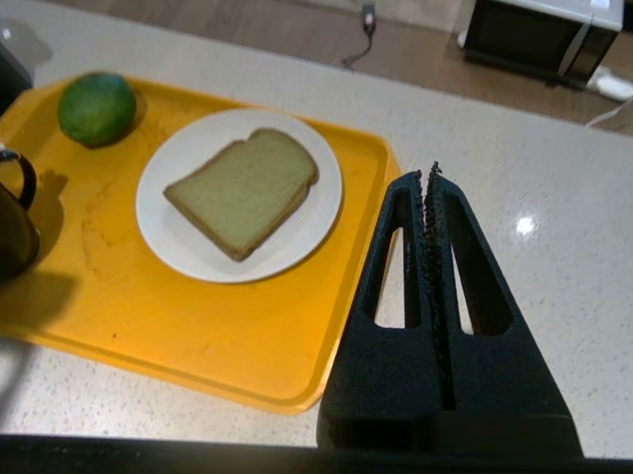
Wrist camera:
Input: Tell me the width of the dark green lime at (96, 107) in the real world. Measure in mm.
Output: around 81 millimeters
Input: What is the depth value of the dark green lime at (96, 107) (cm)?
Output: around 47.9 centimeters
